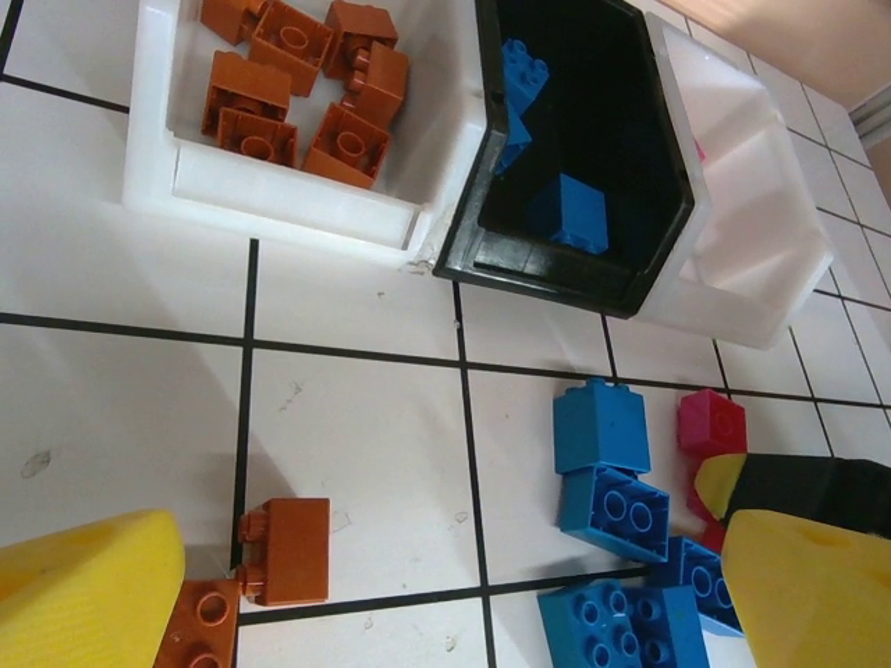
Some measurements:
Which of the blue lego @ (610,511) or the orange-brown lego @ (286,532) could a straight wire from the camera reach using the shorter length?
the orange-brown lego
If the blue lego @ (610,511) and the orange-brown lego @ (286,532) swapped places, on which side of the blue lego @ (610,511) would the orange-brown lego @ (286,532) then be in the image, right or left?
right
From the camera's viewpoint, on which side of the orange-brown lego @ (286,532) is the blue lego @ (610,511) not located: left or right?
left
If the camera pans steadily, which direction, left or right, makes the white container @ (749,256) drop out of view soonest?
left
